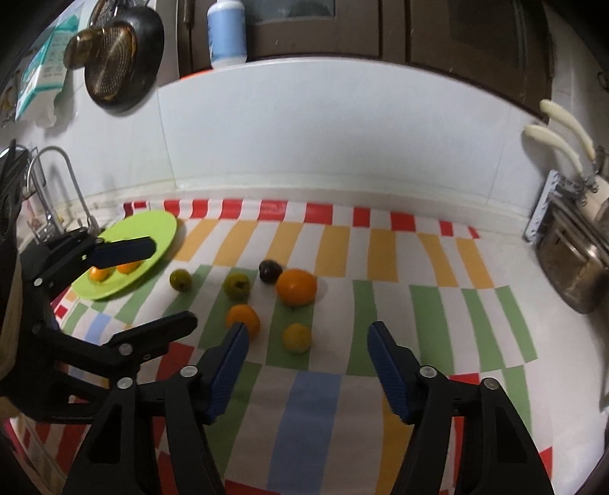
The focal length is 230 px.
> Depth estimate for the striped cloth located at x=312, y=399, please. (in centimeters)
16.3
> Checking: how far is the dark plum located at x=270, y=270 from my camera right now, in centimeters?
24.7
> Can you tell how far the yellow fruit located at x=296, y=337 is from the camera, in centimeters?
18.6
